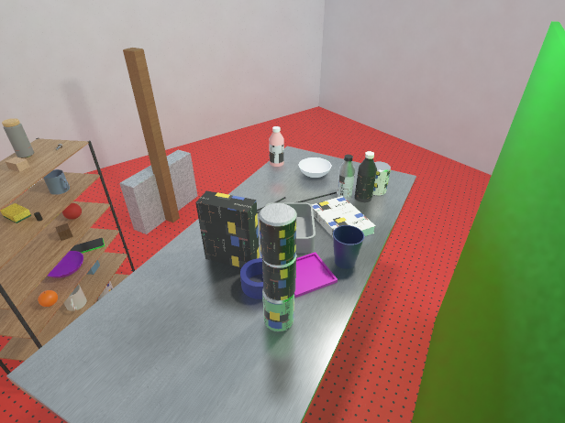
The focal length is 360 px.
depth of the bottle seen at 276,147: 58.5 in.
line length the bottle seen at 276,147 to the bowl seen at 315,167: 7.2 in.
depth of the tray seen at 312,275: 39.8 in.
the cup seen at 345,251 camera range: 38.7 in.
